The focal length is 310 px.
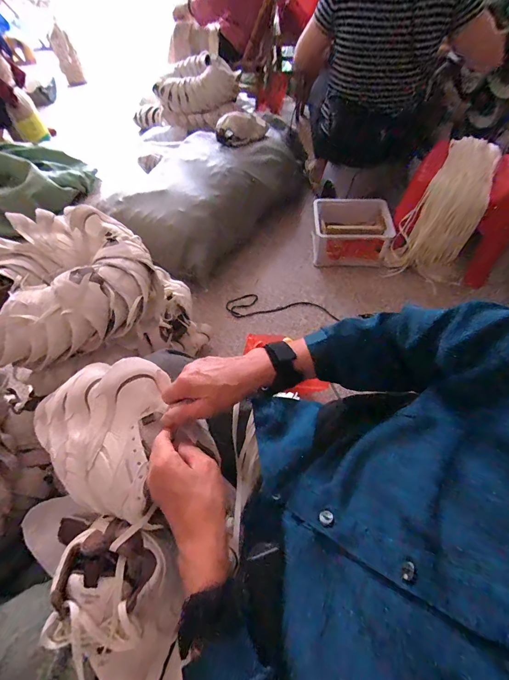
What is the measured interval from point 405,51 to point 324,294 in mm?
1009

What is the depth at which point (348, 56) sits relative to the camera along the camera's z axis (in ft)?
3.605

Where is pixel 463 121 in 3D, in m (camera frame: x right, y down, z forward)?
(0.947, -0.986, 1.422)

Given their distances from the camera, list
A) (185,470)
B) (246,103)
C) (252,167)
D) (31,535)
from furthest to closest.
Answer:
(246,103) > (252,167) > (31,535) > (185,470)

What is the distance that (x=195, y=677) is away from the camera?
23.9 centimetres

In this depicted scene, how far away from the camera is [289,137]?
143.1 centimetres

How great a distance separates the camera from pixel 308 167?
153.8 centimetres

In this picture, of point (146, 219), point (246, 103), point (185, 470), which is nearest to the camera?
point (185, 470)

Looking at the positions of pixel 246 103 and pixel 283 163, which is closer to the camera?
pixel 283 163

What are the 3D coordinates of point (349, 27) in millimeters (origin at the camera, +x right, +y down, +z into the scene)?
(304, -1001, 1008)

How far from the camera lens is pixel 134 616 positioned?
1.069ft

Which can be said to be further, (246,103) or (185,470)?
(246,103)

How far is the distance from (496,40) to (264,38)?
1098 millimetres

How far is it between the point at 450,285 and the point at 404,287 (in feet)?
0.535

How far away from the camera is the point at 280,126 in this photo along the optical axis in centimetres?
142.0

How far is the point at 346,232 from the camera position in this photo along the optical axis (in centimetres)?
115.1

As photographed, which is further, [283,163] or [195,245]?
[283,163]

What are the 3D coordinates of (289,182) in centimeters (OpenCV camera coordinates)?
(14.9, -67.8, 135.4)

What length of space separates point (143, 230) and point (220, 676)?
1.079 meters

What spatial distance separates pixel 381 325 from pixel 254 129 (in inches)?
50.23

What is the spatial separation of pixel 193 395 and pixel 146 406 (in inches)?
2.77

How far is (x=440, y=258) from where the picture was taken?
118.1cm

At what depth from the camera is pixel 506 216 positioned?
1124mm
